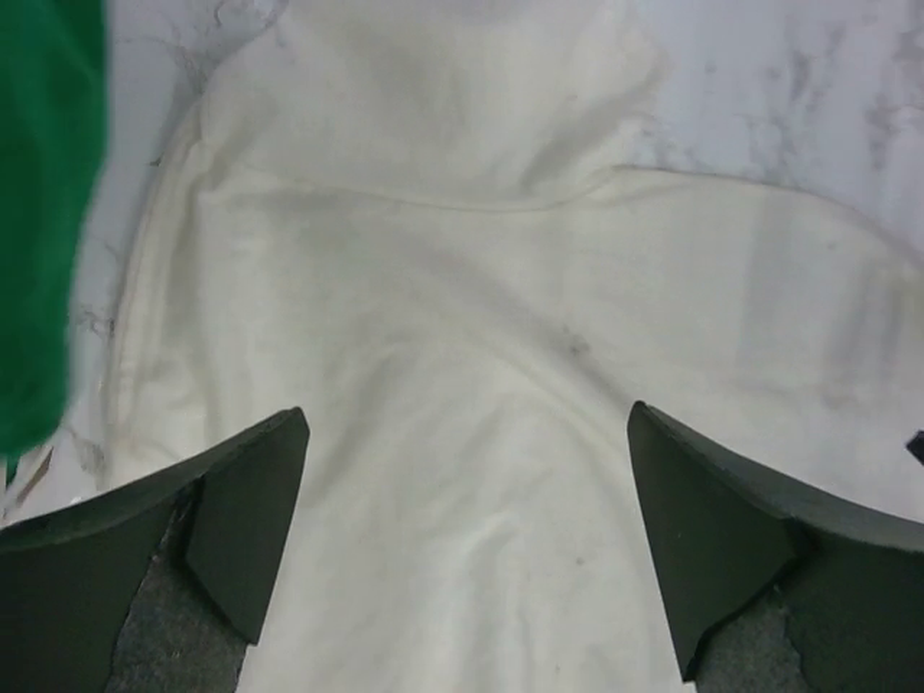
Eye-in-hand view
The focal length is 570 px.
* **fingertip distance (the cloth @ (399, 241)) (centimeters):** 17
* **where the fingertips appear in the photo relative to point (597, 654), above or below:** above
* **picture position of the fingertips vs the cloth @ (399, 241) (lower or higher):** lower
